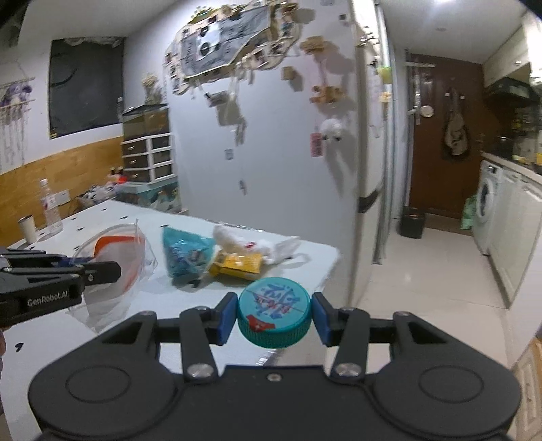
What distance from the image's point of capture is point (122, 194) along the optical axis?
54.57 inches

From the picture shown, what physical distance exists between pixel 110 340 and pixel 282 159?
112.3cm

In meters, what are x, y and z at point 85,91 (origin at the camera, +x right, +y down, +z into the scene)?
(-1.419, -1.061, 1.222)

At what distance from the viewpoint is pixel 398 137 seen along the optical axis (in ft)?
7.55

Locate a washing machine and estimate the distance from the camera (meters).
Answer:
(486, 210), 1.758 meters

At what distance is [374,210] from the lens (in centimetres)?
130.4

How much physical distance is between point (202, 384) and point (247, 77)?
1.26 metres

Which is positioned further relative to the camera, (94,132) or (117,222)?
(94,132)

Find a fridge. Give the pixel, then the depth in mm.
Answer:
[271,152], 1135 mm

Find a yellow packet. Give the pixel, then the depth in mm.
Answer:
[236, 265], 444 mm

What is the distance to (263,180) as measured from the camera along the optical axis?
4.002 ft

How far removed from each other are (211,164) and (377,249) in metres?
1.30

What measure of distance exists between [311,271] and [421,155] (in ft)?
8.94

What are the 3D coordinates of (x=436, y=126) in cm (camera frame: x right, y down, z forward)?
(179.3, -121.9, 223.1)

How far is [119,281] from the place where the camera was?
160 mm

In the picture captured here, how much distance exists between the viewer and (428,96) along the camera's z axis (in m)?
2.15

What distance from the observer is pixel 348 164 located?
98.0 centimetres

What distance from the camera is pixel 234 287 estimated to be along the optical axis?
0.44 meters

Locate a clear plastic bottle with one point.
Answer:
[50,210]

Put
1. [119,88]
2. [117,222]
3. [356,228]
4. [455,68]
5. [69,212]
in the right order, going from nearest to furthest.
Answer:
[117,222], [356,228], [69,212], [119,88], [455,68]

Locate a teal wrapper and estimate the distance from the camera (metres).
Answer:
[184,254], 0.437 metres

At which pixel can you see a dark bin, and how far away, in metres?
(411,222), 2.186 metres

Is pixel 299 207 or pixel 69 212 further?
pixel 69 212
